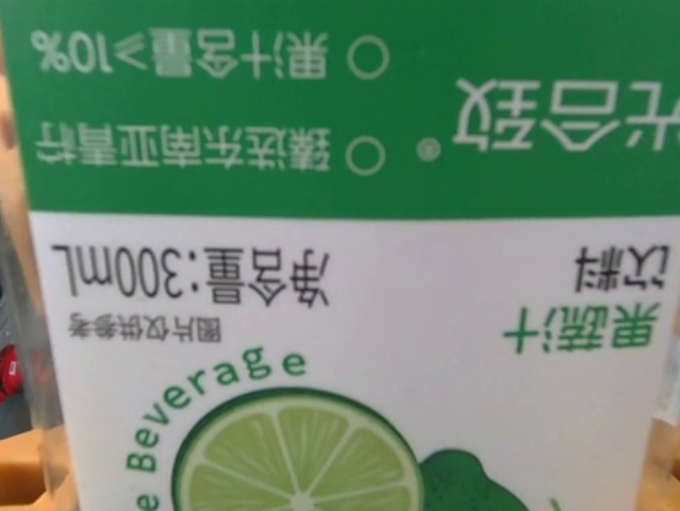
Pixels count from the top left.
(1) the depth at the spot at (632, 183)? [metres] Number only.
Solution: 0.046
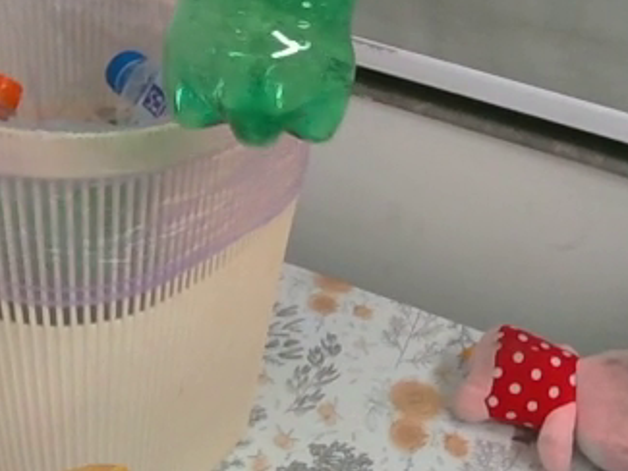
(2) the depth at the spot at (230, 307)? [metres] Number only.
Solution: 0.447
